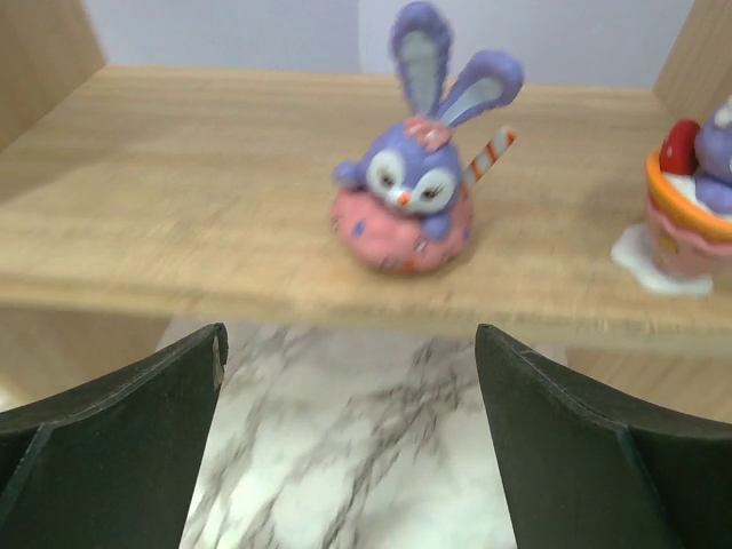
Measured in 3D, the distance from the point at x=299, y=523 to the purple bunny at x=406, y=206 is 26.1 centimeters.
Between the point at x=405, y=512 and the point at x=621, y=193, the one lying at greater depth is the point at x=405, y=512.
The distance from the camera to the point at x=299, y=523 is 31.2 centimeters.
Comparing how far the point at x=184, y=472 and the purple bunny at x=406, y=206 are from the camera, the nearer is the point at x=184, y=472.
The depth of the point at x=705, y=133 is 13.4 centimeters.
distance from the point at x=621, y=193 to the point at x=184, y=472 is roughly 21.7 centimeters
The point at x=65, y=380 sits 29.6 centimeters from the camera.
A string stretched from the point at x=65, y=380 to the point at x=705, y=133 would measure 36.3 centimeters.
